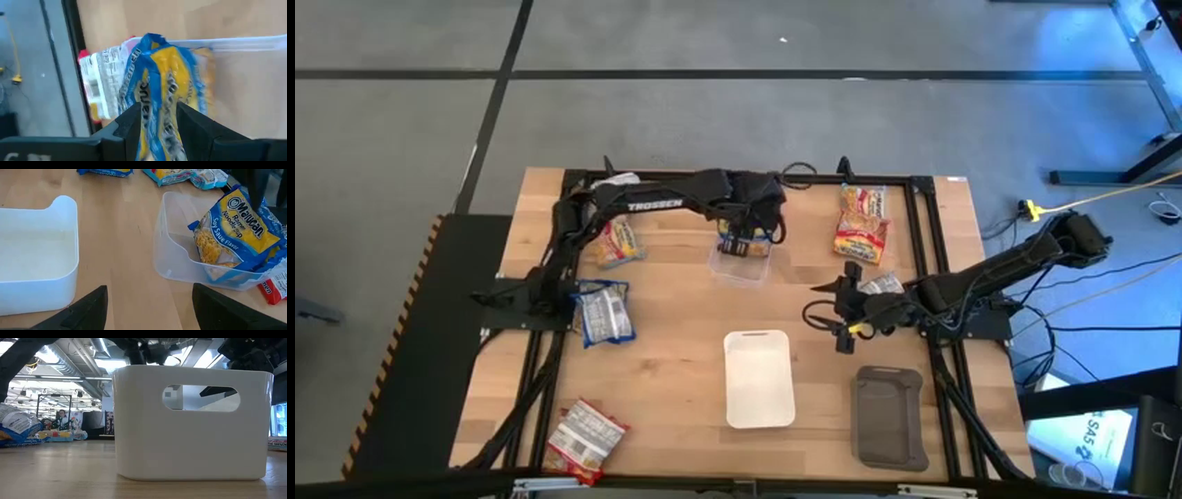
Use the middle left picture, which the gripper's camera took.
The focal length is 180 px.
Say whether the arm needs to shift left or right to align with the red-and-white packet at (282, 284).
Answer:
Right
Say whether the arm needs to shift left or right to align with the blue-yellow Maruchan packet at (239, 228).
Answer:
Right
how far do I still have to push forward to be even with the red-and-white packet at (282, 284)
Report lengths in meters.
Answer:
~0.167m
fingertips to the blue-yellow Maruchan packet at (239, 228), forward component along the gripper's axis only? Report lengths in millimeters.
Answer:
~172mm
